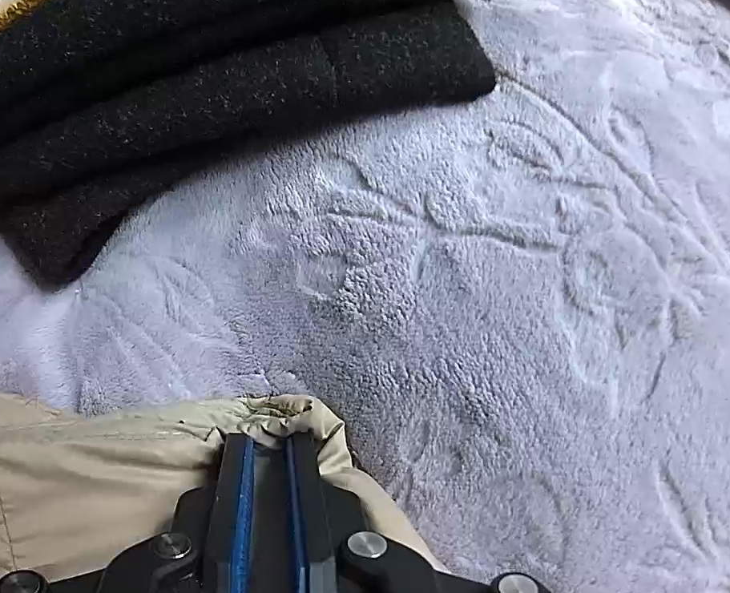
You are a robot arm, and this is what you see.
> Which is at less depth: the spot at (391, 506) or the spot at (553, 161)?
spot at (391, 506)
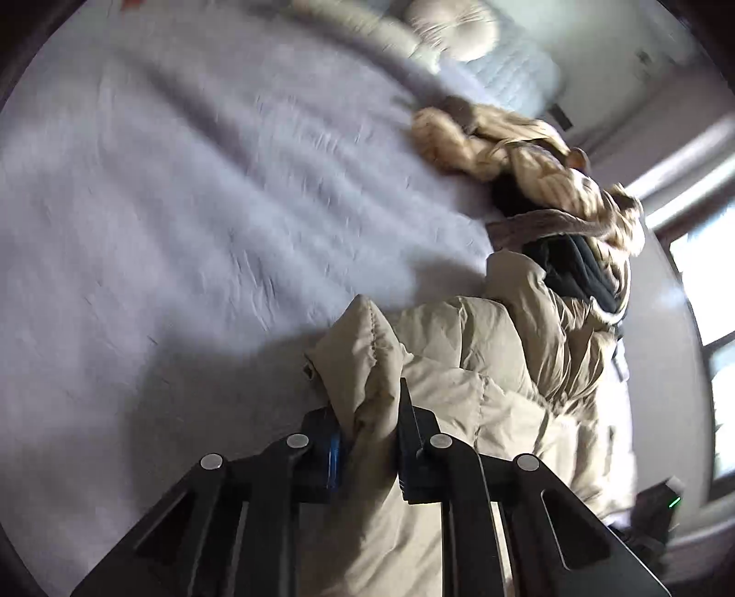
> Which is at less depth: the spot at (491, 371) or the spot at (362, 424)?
spot at (362, 424)
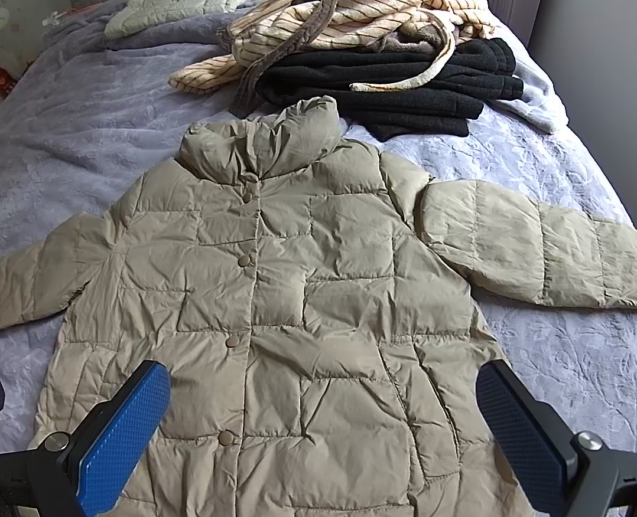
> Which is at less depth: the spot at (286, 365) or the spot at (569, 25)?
spot at (286, 365)
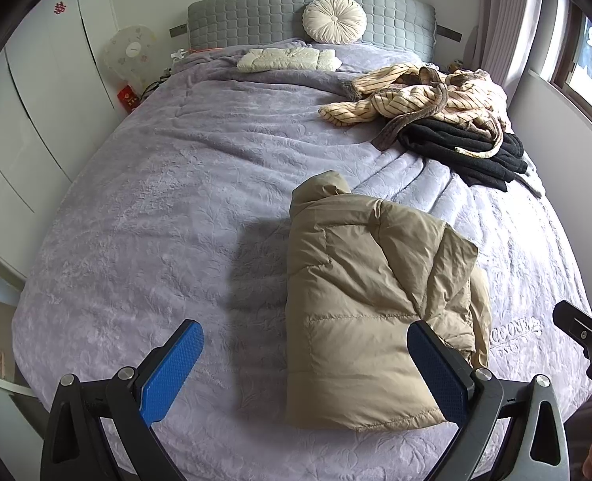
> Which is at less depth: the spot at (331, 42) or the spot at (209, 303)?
spot at (209, 303)
